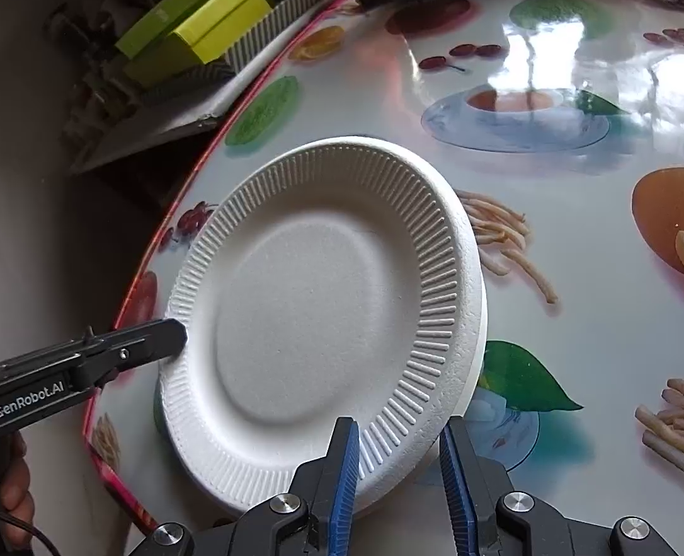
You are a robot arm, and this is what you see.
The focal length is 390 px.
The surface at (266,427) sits 0.152 m from the camera.
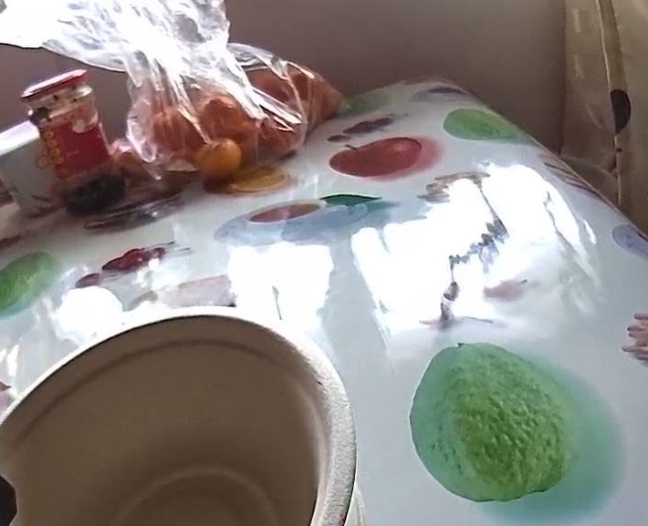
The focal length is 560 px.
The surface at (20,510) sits 0.150 m from the camera.
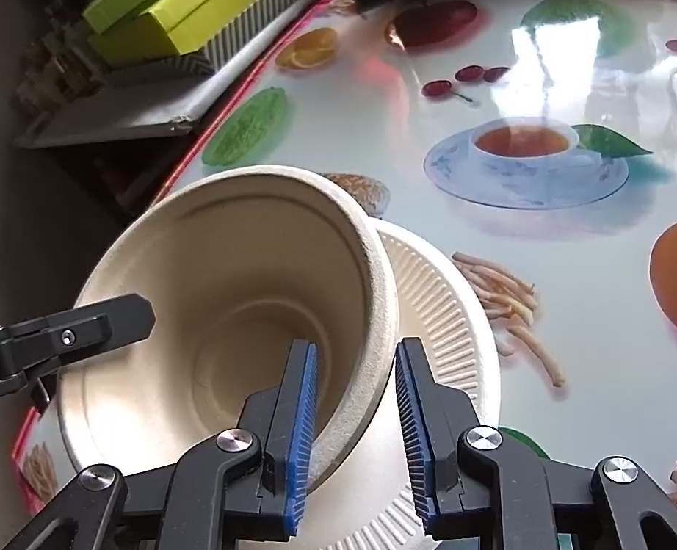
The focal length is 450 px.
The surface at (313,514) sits 0.143 m from the camera.
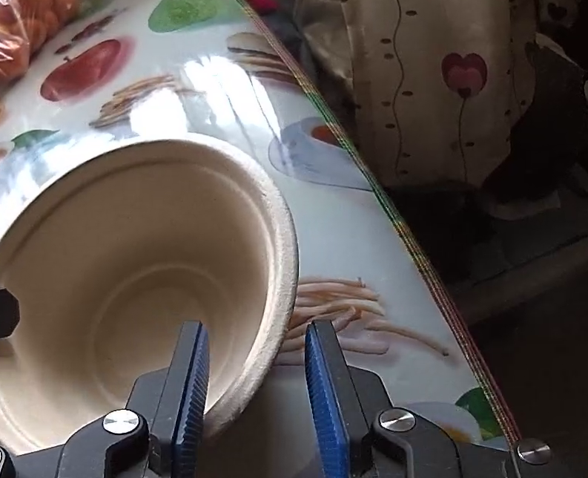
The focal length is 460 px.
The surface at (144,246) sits 0.183 m from the camera.
